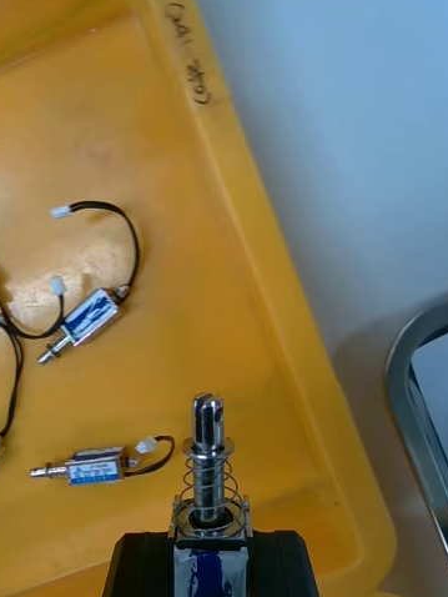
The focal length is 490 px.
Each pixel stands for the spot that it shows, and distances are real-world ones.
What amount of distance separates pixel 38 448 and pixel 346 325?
0.603 ft

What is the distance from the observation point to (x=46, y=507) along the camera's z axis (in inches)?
10.74

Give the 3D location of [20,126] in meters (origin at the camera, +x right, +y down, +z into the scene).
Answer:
(-0.105, -0.089, 0.252)

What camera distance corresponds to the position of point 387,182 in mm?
258

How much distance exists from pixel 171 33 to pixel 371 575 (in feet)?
0.770

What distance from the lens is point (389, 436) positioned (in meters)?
0.271

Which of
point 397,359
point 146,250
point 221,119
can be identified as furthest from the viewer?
point 146,250

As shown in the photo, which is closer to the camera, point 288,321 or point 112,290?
point 288,321

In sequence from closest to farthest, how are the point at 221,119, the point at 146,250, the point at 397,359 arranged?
1. the point at 221,119
2. the point at 397,359
3. the point at 146,250

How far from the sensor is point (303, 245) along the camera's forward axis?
0.856 feet

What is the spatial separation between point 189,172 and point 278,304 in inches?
3.82

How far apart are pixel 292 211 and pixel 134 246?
85mm

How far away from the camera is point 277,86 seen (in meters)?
0.253

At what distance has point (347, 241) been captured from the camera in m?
0.261

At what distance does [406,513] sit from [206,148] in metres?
0.228

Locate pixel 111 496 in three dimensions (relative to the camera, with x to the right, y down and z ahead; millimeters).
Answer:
(-64, 112, 272)

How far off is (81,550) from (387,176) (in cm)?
26.8

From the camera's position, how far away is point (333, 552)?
0.219 m

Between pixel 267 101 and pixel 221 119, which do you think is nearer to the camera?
pixel 221 119

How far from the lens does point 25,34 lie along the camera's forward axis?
23.7 centimetres

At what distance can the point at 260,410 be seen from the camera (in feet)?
0.879

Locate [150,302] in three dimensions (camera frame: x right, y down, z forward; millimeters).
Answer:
(-39, 2, 261)

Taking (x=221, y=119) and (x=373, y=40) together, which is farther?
(x=373, y=40)
